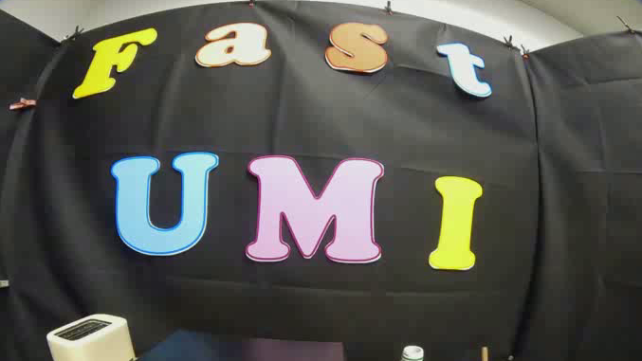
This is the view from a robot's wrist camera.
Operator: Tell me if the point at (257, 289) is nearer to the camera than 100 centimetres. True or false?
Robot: True.
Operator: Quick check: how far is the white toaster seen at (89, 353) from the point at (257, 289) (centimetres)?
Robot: 47.4 centimetres.
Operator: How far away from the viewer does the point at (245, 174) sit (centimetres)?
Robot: 82.8 centimetres.
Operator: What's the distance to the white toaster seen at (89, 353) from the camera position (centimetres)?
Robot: 40.0 centimetres.
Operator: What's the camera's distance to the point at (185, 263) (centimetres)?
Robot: 75.1 centimetres.
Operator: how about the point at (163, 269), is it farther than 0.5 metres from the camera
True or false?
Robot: True.
